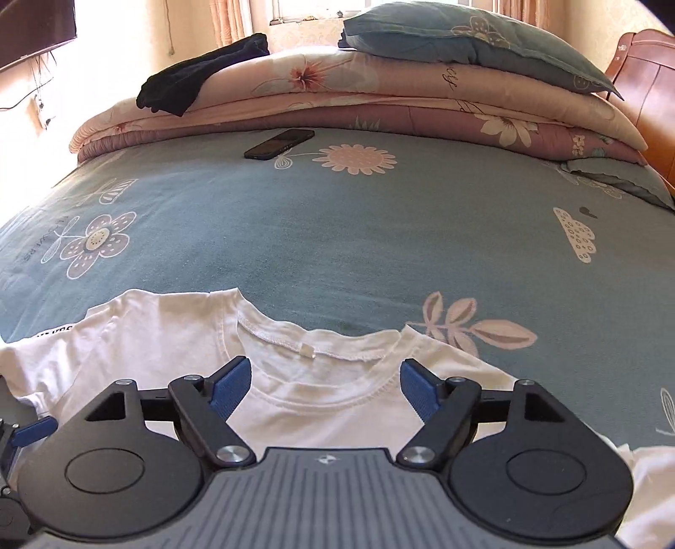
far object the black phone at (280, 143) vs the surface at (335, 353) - The black phone at (280, 143)
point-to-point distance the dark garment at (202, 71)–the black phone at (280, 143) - 347 mm
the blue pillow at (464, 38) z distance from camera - 447 mm
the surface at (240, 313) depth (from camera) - 293 mm
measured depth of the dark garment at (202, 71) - 630 mm
